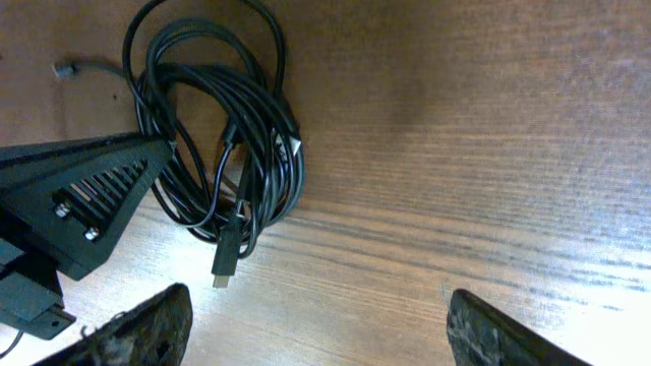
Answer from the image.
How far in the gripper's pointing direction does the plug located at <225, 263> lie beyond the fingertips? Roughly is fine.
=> The plug located at <225, 263> lies ahead of the gripper tips, along the gripper axis, by 7 centimetres.
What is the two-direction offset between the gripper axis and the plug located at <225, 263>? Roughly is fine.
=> To center the plug located at <225, 263> on the tool axis, the gripper moves 5 centimetres left and 4 centimetres down.
